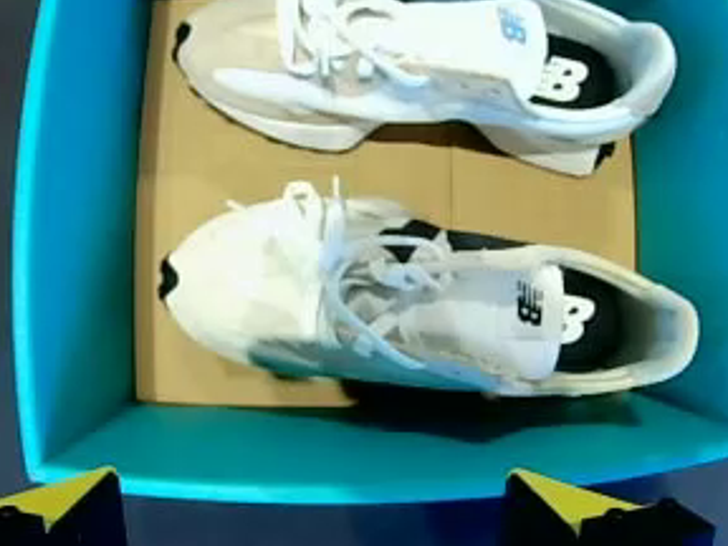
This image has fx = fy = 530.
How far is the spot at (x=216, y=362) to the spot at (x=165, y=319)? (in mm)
43
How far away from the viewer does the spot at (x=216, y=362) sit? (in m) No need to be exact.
0.33
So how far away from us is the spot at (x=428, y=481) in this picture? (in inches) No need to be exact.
8
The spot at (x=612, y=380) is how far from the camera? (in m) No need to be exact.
0.26
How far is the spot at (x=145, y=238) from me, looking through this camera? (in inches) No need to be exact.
13
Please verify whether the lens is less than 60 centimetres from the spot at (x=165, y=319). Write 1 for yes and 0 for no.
1
